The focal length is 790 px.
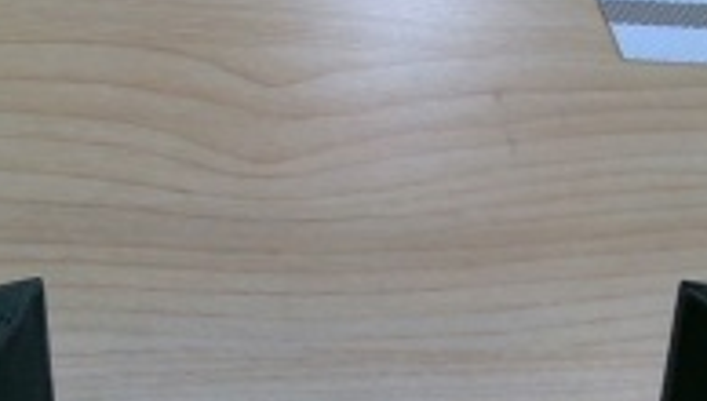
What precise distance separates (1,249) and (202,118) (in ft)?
0.180

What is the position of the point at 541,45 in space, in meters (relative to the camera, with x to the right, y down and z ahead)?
(0.049, -0.040, 0.220)

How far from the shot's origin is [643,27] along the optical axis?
0.232 meters

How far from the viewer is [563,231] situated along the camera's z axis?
0.180 m

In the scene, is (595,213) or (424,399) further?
(595,213)

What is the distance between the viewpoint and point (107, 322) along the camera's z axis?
147 mm

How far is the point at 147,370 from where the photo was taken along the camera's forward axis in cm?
14.2

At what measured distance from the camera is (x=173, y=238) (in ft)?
0.530

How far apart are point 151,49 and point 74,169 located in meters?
0.042

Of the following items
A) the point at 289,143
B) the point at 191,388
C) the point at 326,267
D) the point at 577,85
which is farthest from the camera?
the point at 577,85

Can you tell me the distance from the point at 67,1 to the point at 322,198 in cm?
8.8

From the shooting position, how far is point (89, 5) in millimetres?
202

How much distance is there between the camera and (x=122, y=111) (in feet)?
0.596

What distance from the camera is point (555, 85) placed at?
210 millimetres

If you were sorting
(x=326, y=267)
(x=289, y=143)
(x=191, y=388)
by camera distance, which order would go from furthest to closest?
(x=289, y=143)
(x=326, y=267)
(x=191, y=388)

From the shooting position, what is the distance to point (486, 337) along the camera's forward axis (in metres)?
0.159

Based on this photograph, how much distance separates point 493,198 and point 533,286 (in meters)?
0.024

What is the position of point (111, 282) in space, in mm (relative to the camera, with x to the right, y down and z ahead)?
(-48, 16, 153)

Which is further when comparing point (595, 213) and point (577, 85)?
point (577, 85)

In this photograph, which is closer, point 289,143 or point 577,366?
point 577,366

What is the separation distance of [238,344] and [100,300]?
29mm

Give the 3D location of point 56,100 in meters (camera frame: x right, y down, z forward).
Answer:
(-0.069, -0.023, 0.181)

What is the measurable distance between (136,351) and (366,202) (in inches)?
2.38
